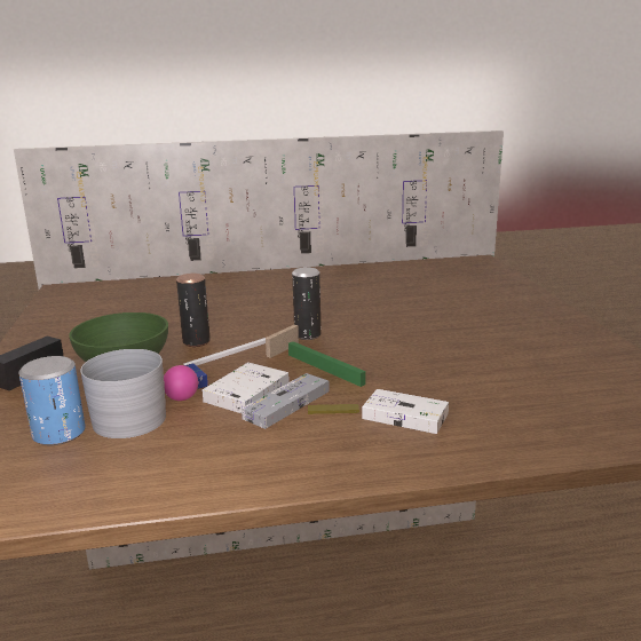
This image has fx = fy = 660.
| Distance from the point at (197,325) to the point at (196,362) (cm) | 9.2 |
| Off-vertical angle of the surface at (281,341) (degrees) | 1 |
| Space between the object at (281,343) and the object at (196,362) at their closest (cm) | 4.0 |
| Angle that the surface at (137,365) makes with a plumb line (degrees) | 2 |
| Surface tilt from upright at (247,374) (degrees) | 90 |
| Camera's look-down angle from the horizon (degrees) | 21 |
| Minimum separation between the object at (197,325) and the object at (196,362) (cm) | 5.8 |
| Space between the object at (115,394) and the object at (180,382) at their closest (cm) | 1.0 |
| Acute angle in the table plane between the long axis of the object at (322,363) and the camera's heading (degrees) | 43 |
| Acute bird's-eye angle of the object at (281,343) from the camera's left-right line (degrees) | 52 |
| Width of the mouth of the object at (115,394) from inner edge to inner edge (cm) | 11.3 |
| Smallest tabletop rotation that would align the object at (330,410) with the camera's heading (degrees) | 90 |
